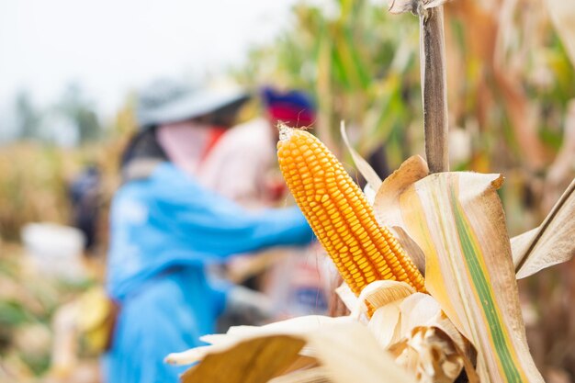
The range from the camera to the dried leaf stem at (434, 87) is 68.4 centimeters.
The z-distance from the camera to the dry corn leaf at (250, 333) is 64.1 centimeters.
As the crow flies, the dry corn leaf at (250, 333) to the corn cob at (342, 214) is 13.0 centimeters.
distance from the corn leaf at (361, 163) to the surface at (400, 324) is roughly 16.6 centimeters
